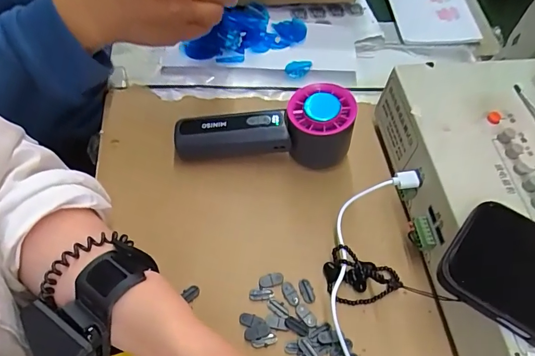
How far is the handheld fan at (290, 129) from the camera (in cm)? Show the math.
Edges: (174, 126), (353, 126)
Physical span ≈ 15.8 cm
Apparent span = 353 - 174 = 179 px
Focal length ≈ 400 px
Depth = focal length · physical span / apparent span = 400 · 15.8 / 179 = 35.3 cm
